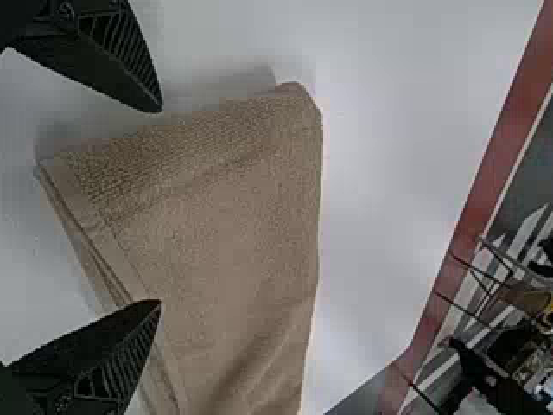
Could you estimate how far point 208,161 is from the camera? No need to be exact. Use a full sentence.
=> In this image, the depth of point 208,161 is roughly 23 cm.
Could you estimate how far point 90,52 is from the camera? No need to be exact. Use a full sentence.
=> In this image, the depth of point 90,52 is roughly 14 cm.
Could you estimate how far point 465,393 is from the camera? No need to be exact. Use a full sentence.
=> In this image, the depth of point 465,393 is roughly 667 cm.
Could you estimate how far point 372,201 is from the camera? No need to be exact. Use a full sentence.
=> In this image, the depth of point 372,201 is roughly 40 cm.
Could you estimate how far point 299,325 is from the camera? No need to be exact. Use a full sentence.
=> In this image, the depth of point 299,325 is roughly 39 cm.
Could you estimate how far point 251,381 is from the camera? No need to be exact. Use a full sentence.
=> In this image, the depth of point 251,381 is roughly 38 cm.
